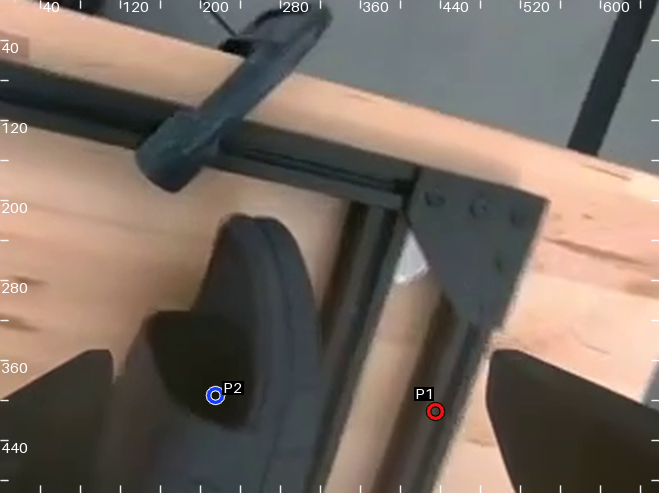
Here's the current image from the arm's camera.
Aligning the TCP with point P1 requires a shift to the right.
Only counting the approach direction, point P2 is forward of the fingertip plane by 9.0 cm.
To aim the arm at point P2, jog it 2.2 cm to the left and 6.2 cm down.
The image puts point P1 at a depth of 29.4 cm.
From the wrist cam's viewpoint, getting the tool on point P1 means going down.
